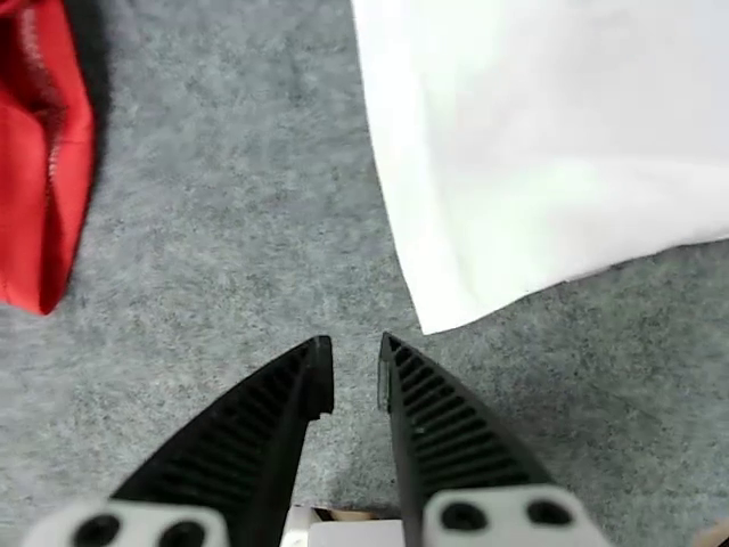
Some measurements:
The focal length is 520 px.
Measure the straight-line distance from the spot at (517, 364) to the spot at (101, 168). I need it in mm.
=> 174
The spot at (190, 245) — depth, in mm?
=> 194
Would you say the spot at (517, 364) or the spot at (654, 150) is farther from the camera?
=> spot at (517, 364)
Depth reading at the spot at (104, 426), in mm?
=> 225
distance from camera to the spot at (253, 397), in mm?
=> 107
Tell me the distance between the spot at (104, 426) and the spot at (654, 150). I need it in mm.
=> 241
Give the depth of the spot at (510, 352) relative to the camera. I need it in mm.
=> 208
